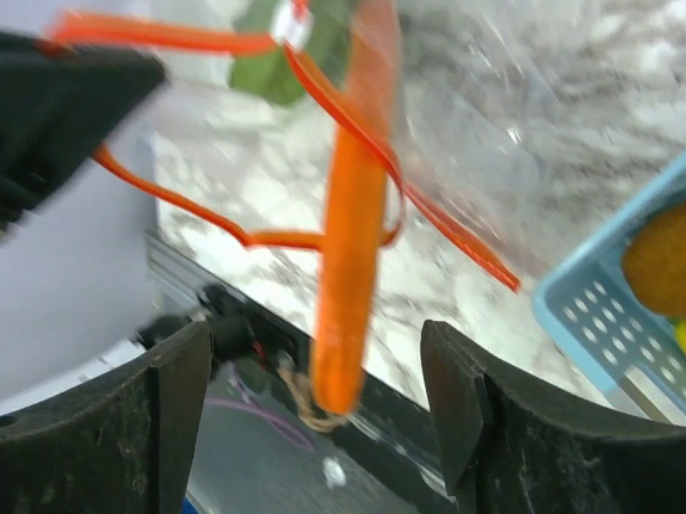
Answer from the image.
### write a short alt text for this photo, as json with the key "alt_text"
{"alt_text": "a robot's wrist view of a marbled countertop with orange items in front and a blue basket off to the side"}

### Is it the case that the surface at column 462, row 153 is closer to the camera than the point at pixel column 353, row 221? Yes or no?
no

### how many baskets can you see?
just one

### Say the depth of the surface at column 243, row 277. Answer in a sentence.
The surface at column 243, row 277 is at a depth of 24.4 in.

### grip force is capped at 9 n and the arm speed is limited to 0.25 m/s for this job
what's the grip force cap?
the grip force is capped at 9 n.

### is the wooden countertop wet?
the countertop isn't wooden, it has a white and grey marbled look.

